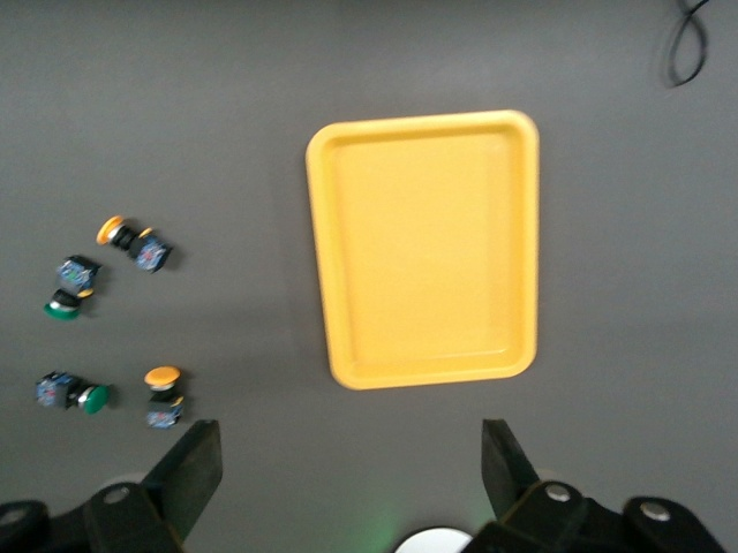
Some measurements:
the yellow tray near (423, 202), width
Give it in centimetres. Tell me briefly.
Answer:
About 26.8cm across.
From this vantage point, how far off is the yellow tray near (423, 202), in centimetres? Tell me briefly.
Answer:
I'd say 55.3cm.
